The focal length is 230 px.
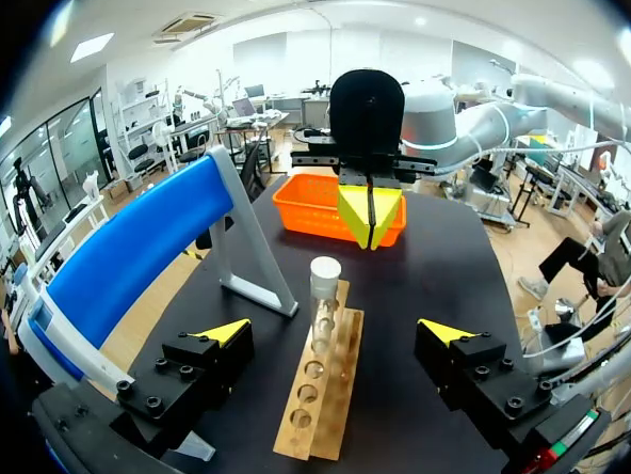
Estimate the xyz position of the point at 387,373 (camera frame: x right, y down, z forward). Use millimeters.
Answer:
(102, 200, 276)

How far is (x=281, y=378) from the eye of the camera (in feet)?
0.92

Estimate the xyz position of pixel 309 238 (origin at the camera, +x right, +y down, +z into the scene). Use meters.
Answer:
(-0.013, 0.004, 0.518)

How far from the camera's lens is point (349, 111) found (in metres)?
0.17

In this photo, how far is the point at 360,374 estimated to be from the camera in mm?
280

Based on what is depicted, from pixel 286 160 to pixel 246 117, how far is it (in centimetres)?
123.8

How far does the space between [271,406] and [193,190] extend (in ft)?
0.94

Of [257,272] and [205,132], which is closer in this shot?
[257,272]

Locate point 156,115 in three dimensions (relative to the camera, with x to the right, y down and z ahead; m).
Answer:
(-3.233, -2.401, 3.194)

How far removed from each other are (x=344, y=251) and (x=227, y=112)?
2.75m

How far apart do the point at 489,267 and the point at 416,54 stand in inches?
197.38

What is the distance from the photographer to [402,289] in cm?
39.4

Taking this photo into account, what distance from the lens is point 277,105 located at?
4743 millimetres

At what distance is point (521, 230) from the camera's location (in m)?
1.69

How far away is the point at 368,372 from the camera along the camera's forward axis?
0.924ft

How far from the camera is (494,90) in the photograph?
1.35 meters

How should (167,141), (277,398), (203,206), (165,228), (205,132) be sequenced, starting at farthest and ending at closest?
(167,141)
(205,132)
(277,398)
(203,206)
(165,228)

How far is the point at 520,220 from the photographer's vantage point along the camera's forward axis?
71.44 inches

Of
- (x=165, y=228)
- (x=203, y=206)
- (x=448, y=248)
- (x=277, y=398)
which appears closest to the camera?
(x=165, y=228)

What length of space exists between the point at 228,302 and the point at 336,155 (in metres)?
0.33

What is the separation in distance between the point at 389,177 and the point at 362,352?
26.2 cm

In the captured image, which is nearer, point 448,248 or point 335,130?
point 335,130

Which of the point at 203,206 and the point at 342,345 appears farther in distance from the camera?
the point at 342,345
